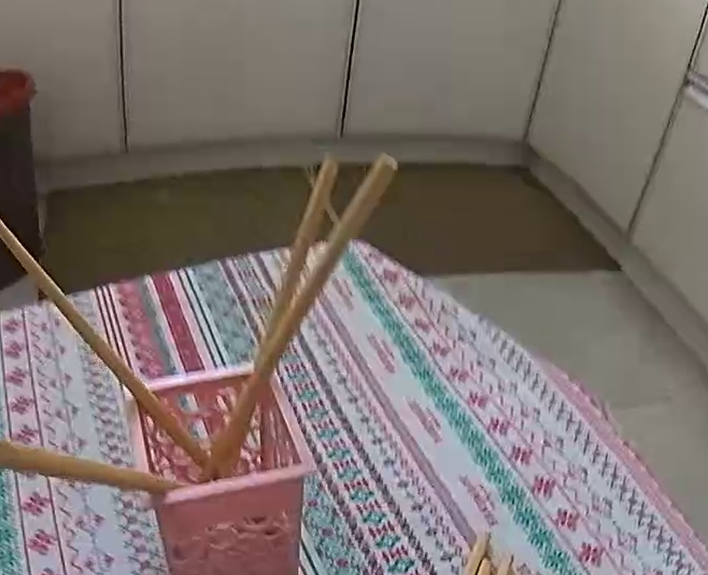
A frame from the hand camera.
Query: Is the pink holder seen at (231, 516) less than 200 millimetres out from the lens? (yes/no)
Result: no
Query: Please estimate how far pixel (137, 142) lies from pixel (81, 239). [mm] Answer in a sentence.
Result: The real-world distance between pixel (137, 142) and pixel (81, 239) is approximately 223 millimetres.
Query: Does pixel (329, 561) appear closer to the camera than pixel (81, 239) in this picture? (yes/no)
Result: yes
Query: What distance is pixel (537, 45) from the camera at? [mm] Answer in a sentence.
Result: The distance from the camera to pixel (537, 45) is 1263 millimetres.
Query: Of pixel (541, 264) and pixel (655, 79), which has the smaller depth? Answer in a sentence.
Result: In the depth comparison of pixel (541, 264) and pixel (655, 79), the closer one is pixel (655, 79).
